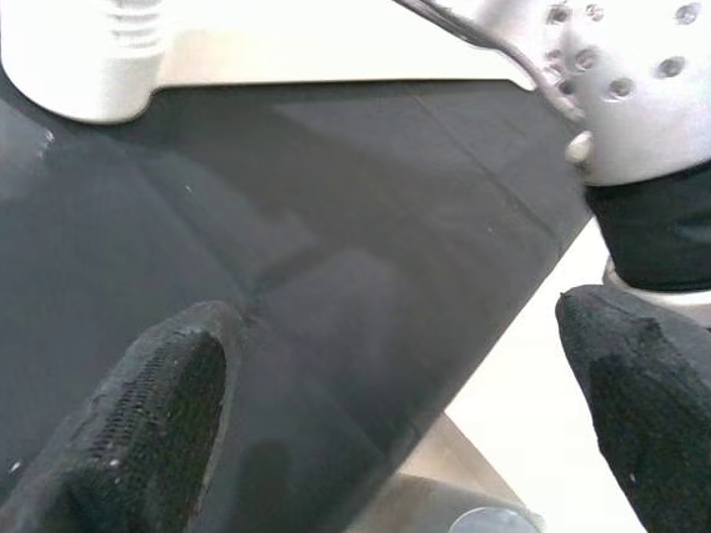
**Question:** Who's closer to the camera, the surface at 384,376 or the surface at 629,283?
**Answer:** The surface at 629,283.

**Question:** Find which of the surface at 361,351 and the surface at 534,242 lies farther from the camera.
**Answer:** The surface at 534,242.

**Question:** Can you tell me whether the surface at 18,74 or the surface at 321,137 is closer to the camera?
**Answer:** The surface at 18,74.

**Question:** How far does the camera sit from the surface at 89,119?
**Answer:** 236 millimetres.

**Question:** Taking depth into account, what's the distance between the surface at 18,74 and the surface at 629,283?
**Answer:** 261 millimetres.

**Question:** What's the spatial distance between the surface at 534,242 and the surface at 89,119?
**Answer:** 295 millimetres.

